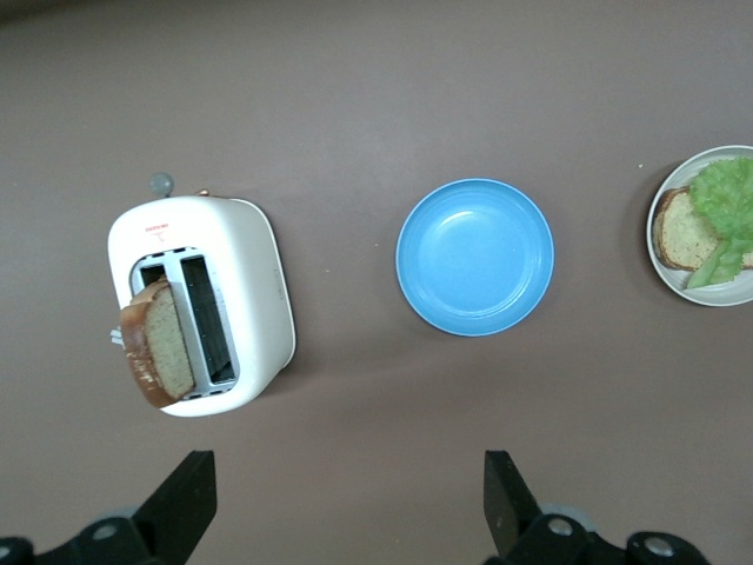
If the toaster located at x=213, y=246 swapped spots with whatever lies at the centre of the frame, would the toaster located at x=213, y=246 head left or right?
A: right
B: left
A
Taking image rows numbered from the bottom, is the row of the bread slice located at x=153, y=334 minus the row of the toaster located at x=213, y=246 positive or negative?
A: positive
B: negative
B
